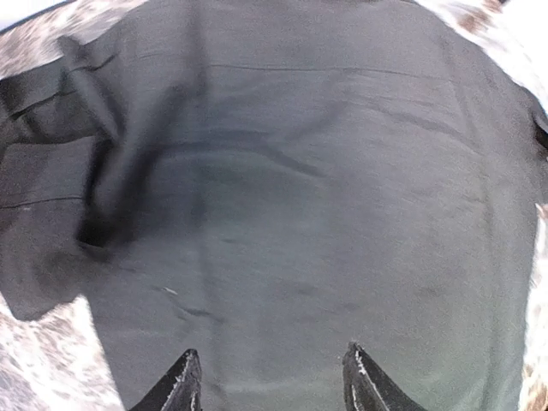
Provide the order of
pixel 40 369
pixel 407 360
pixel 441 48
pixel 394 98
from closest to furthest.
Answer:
pixel 40 369, pixel 407 360, pixel 394 98, pixel 441 48

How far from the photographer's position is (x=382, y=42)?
0.249 metres

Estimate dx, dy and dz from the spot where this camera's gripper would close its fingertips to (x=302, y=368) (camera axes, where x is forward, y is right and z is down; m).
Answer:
(0.103, 0.024, 0.066)

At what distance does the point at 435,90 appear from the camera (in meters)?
0.253

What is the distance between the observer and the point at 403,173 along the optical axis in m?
0.230

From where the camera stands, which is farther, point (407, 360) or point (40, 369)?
point (407, 360)

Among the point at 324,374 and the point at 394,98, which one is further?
the point at 394,98

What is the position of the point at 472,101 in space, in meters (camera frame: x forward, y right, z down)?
(0.263, 0.235, -0.120)

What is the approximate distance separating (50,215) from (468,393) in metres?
0.397

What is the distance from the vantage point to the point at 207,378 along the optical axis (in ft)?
0.598

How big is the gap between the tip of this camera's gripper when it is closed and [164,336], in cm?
12.2

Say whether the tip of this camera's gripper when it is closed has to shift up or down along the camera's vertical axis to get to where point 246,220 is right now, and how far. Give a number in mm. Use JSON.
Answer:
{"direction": "up", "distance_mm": 44}

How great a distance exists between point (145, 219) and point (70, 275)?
6.3 centimetres

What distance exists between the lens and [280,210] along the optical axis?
0.207 metres

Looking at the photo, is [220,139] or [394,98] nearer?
[220,139]

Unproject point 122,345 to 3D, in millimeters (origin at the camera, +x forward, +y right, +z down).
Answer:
(176, -103, 99)

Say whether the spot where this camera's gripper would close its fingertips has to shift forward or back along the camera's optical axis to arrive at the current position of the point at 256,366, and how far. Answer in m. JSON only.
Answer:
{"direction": "forward", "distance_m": 0.098}

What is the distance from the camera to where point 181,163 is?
0.193 m

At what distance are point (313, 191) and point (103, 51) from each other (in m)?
0.213

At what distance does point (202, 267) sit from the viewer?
19.4 cm

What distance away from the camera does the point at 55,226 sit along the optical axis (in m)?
0.138

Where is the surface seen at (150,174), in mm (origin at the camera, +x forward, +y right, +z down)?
(187, -78, -22)

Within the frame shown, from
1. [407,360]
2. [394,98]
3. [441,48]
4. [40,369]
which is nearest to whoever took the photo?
[40,369]

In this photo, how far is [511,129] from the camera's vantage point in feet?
0.897

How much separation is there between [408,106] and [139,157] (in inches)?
9.17

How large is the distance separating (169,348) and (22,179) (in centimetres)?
16.0

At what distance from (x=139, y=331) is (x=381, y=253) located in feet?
0.624
